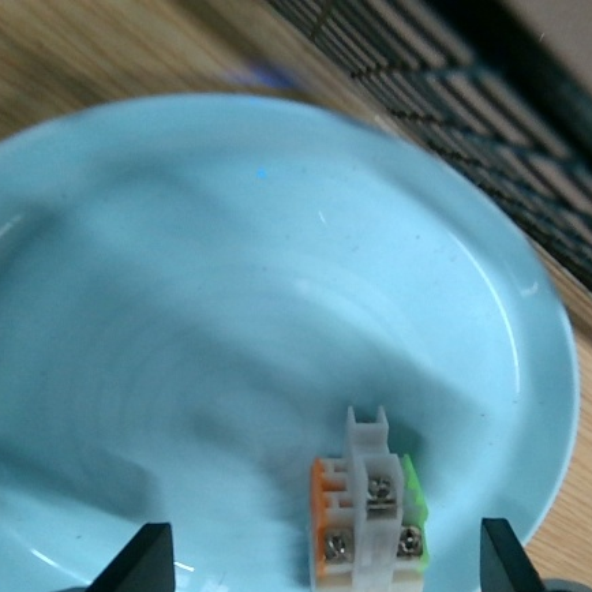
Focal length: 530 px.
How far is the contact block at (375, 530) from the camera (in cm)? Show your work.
True size: about 3.0 cm
Edges: (311, 530), (424, 530)
Size in the image = 424 - 311 = 113 px
Depth = focal length * true size / size in the image = 530 * 3.0 / 113 = 14.1 cm
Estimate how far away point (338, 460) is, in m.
0.153
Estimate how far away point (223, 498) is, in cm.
16.4
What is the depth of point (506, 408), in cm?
16.0
